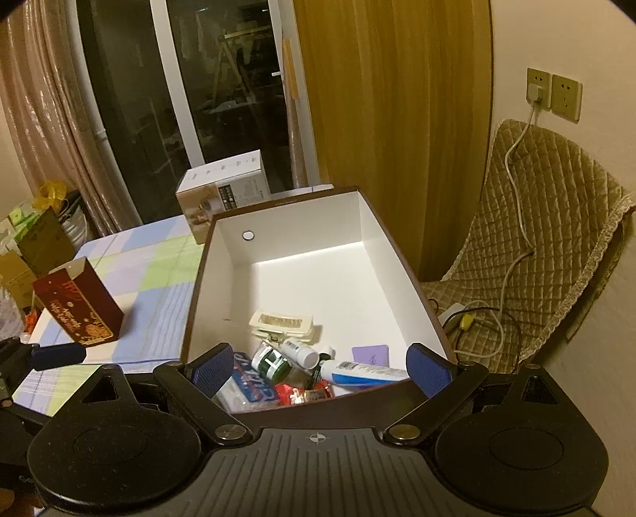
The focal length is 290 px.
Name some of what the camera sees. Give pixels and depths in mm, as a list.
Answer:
- small white bottle [300, 351]: 347 mm
- cream clip [284, 324]: 400 mm
- blue-and-white tube [364, 374]: 287 mm
- red carton [78, 304]: 380 mm
- container [278, 226]: 504 mm
- white product box [223, 191]: 560 mm

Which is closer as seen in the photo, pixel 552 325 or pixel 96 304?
pixel 96 304

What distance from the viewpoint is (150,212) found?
188.5 centimetres

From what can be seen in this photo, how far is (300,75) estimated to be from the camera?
67.8 centimetres

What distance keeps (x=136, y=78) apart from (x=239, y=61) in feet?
2.19

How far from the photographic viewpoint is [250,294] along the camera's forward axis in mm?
492

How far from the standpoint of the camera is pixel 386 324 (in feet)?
1.33

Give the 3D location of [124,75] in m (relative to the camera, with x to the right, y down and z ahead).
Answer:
(-1.204, -1.258, 1.253)

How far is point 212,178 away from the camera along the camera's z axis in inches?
21.96

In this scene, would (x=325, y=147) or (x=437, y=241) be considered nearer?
(x=325, y=147)

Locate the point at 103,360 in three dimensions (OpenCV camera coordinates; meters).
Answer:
(-0.381, 0.150, 0.420)

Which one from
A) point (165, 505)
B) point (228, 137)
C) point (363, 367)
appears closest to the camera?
point (165, 505)

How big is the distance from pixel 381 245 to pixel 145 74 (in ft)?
6.11

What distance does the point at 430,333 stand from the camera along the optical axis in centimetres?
27.4

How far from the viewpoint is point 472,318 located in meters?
0.74

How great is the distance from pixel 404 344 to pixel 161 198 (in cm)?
204.5

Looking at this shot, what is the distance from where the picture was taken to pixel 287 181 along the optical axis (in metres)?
2.01

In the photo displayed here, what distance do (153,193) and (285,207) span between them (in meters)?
1.82
